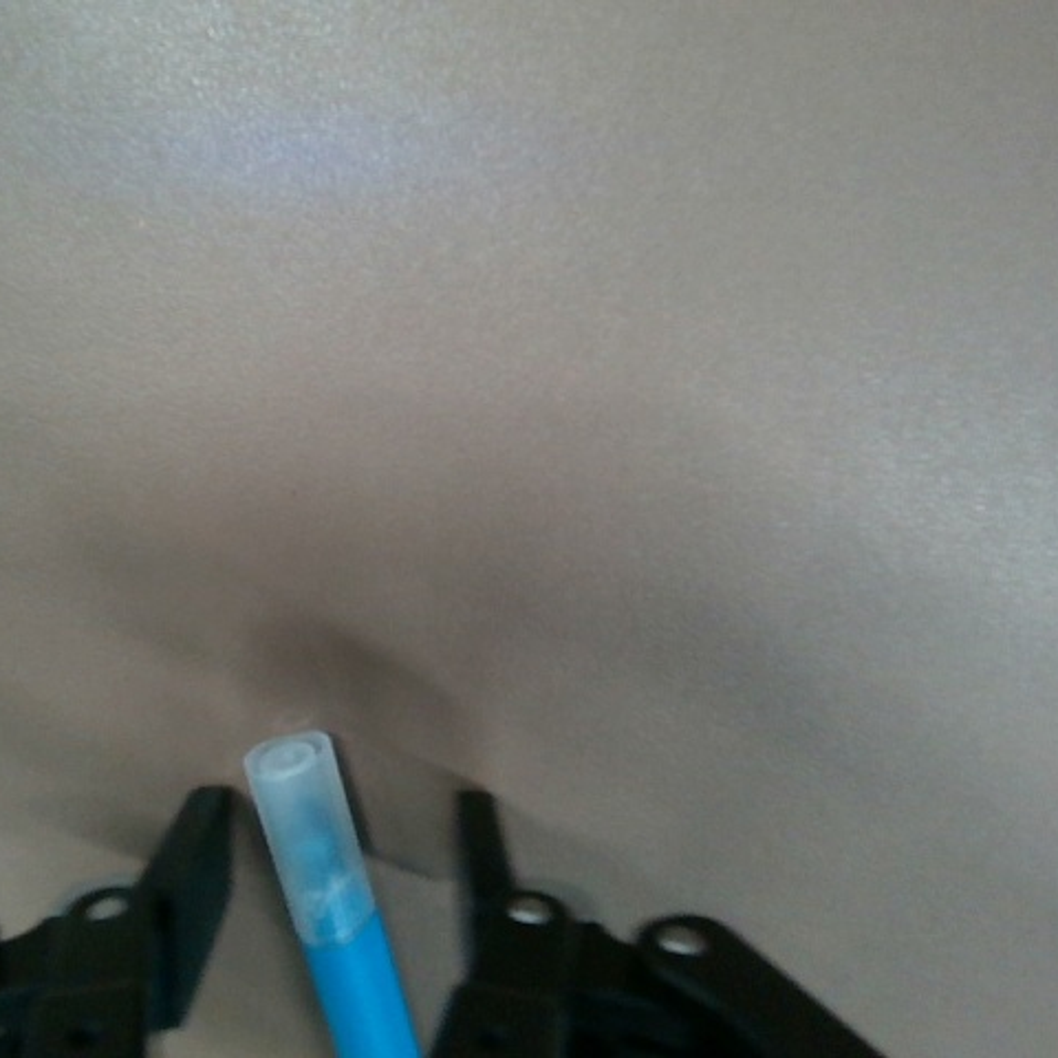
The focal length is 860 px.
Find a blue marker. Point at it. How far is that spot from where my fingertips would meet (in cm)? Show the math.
Where the fingertips would meet: pixel (348, 843), depth ≈ 16.4 cm
Blue marker: pixel (333, 902), depth ≈ 15.1 cm
Forward = object depth - fingertip depth = 15.1 - 16.4 = -1.3 cm
Right of the fingertips ≈ -0.2 cm
Down from the fingertips ≈ 0.6 cm
Straight-line distance = sqrt(forward^2 + right^2 + down^2) = sqrt((-1.3)^2 + (-0.2)^2 + 0.6^2) = 1.4 cm
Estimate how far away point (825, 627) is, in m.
0.147
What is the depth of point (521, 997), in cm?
9.3
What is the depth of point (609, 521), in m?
0.143
